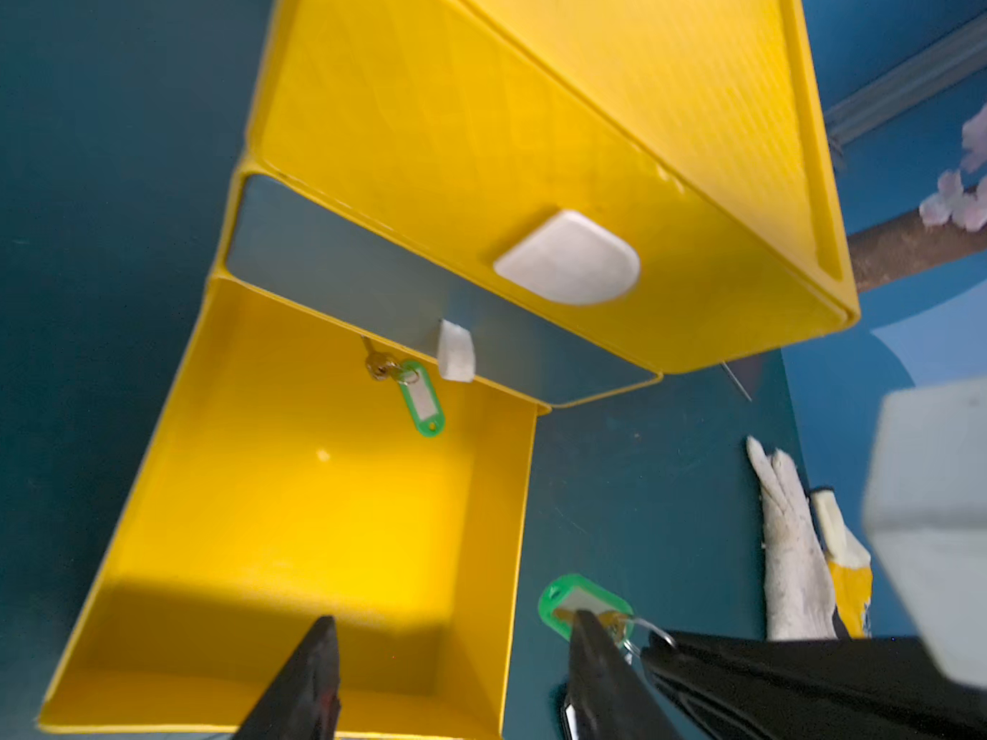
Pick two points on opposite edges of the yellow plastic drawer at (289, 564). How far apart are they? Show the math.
Actual size: about 19.6 cm
Edges: (129, 501), (509, 651)
Size in pixels = sqrt((509 - 129)^2 + (651 - 501)^2) = 409 px
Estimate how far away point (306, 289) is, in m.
0.186
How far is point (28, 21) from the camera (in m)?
0.249
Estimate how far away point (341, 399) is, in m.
0.282
